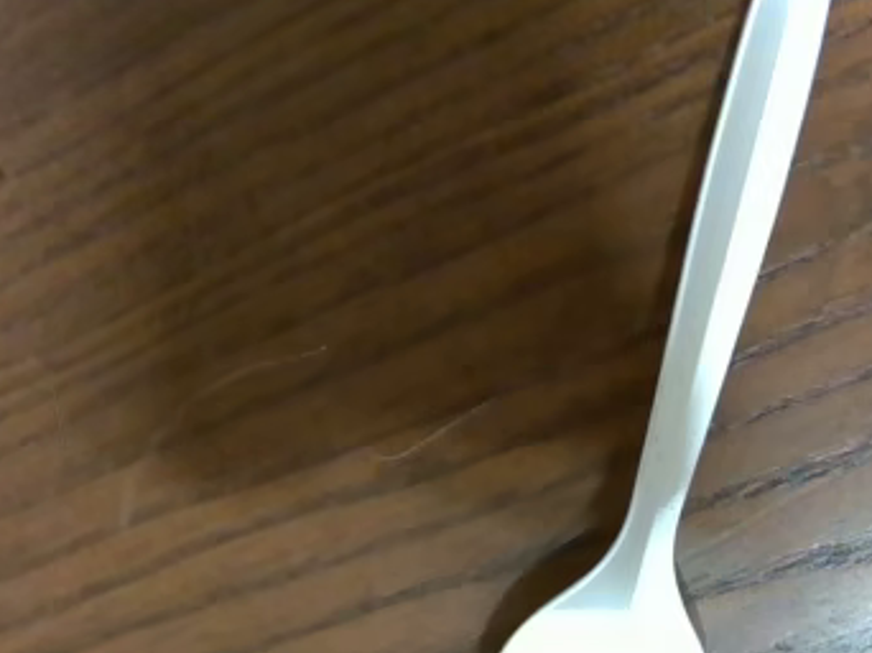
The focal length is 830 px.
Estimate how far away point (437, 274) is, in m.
0.13
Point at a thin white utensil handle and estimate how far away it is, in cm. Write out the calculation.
Position in the image: (766, 93)
Endpoints: (691, 236), (760, 254)
Size in the image = √((760 − 691)² + (254 − 236)²) = 71 px
Physical size ≈ 1.1 cm
Depth = focal length × physical size / size in the image = 830 × 1.1 / 71 = 12.9 cm
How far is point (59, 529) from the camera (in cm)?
14.4
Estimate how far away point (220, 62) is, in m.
0.13
